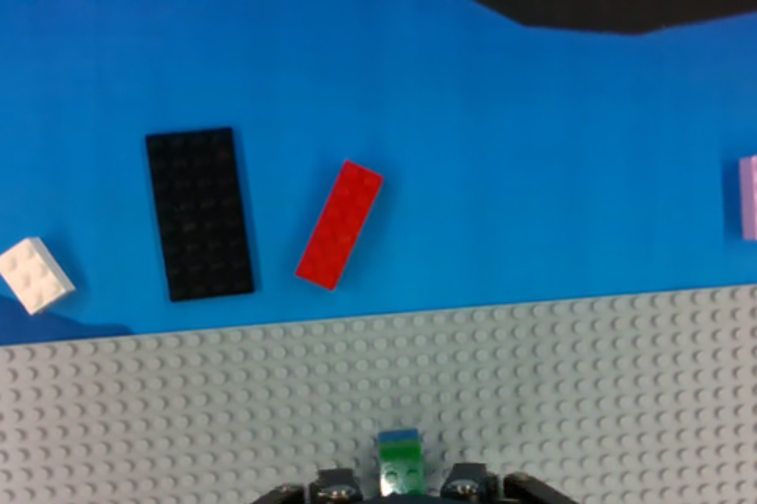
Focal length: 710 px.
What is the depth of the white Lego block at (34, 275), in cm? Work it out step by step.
Actual span ≈ 2.4 cm
Edge pixels: (14, 247), (53, 302)
Apparent span = √((53 − 14)² + (302 − 247)²) = 67 px
Depth = focal length × actual span ÷ apparent span = 710 × 2.4 ÷ 67 = 25.4 cm
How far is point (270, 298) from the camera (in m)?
0.275
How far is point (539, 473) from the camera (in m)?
0.286
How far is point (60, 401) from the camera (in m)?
0.275
